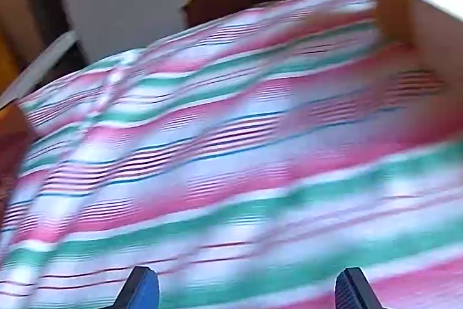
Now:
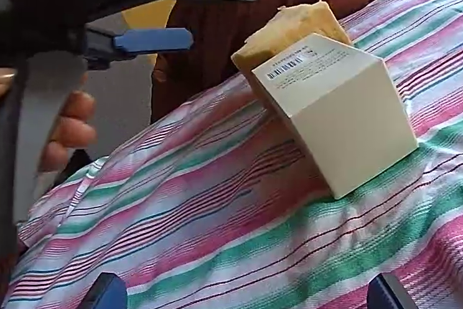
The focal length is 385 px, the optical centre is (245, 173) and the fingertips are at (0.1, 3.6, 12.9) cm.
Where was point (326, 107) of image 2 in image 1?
out of view
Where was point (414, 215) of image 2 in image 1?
out of view
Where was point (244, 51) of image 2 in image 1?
out of view
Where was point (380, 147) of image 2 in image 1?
out of view
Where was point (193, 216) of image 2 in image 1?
[318, 123]
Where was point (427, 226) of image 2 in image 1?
out of view
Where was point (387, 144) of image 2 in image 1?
out of view
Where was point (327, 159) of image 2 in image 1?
out of view
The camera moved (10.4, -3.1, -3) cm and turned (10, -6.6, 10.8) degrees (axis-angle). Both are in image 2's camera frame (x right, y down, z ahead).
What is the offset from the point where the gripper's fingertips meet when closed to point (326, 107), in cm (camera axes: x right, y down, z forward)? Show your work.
Same point in image 1: out of view, so can't triangulate
Depth by eye ≈ 15.9 cm
Right of the camera = (x - centre x) * depth / focal length = (326 - 245) * 15.9 / 385 = 3.3 cm
Down from the camera = (y - centre y) * depth / focal length = (107 - 173) * 15.9 / 385 = -2.7 cm
Offset = (right, down, depth) - fingertips = (3.3, -2.7, 15.9) - (0.1, 3.6, 12.9) = (3.2, -6.3, 3.0) cm
If I closed now, would that point be between the fingertips? no
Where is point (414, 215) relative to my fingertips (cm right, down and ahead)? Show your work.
Same point in image 1: out of view, so can't triangulate
Depth by eye ≈ 14.4 cm
Right of the camera ≈ 6.8 cm
Down from the camera ≈ 1.7 cm
Offset = (right, down, depth) - fingertips = (6.8, 1.7, 14.4) - (0.1, 3.6, 12.9) = (6.7, -1.9, 1.5) cm
If I closed now, would that point be between the fingertips? no
